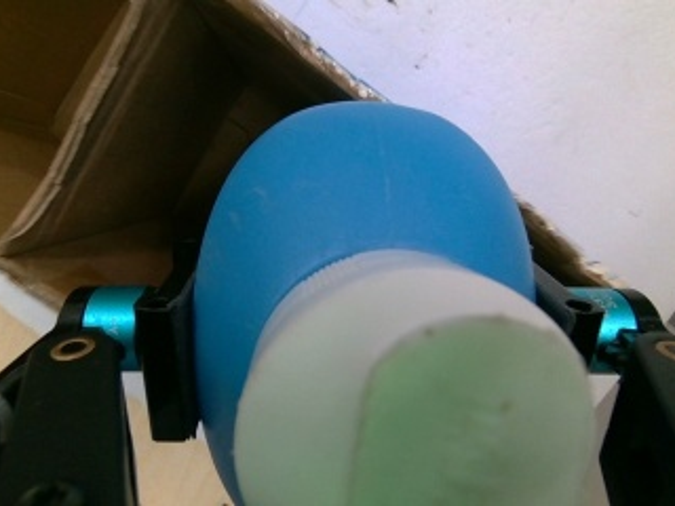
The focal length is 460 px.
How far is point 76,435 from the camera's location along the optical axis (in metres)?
0.06

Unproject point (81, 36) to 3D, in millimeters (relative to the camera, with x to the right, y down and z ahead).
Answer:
(-148, -125, 253)

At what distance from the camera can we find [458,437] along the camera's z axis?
2.16 inches

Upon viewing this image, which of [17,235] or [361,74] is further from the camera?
[361,74]

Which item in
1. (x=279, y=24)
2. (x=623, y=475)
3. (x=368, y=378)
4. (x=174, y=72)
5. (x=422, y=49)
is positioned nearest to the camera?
(x=368, y=378)

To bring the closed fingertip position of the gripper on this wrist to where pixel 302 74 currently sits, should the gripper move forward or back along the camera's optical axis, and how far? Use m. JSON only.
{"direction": "forward", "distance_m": 0.027}

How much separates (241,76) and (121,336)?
0.637 feet

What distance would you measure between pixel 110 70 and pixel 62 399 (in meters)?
0.10

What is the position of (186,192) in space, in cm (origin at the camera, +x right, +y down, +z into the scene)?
(-9.1, -3.6, 26.9)

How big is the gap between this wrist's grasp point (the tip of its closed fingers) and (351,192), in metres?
0.03

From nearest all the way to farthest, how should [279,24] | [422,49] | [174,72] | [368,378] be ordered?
1. [368,378]
2. [279,24]
3. [174,72]
4. [422,49]

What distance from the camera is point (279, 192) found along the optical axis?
8.2 centimetres

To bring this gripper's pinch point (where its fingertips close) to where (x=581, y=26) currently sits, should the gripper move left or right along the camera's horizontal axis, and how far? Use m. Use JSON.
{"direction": "right", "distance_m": 0.139}

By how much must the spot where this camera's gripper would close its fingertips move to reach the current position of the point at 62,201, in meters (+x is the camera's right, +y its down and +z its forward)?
(-0.086, -0.018, 0.022)

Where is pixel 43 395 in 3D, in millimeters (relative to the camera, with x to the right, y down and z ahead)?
(-42, 20, 62)

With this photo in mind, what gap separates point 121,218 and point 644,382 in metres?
0.19

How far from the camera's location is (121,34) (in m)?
0.12

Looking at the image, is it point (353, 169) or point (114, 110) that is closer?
point (353, 169)

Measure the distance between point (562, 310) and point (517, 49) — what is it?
238 millimetres

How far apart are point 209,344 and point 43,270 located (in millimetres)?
81

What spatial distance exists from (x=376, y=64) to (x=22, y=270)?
8.77 inches

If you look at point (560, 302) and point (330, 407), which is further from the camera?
point (560, 302)

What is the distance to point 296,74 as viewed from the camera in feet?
0.48

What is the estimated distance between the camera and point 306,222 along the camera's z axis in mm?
78

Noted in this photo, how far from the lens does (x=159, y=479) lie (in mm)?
320

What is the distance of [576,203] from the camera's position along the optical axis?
0.953 ft

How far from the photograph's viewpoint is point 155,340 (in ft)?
0.27
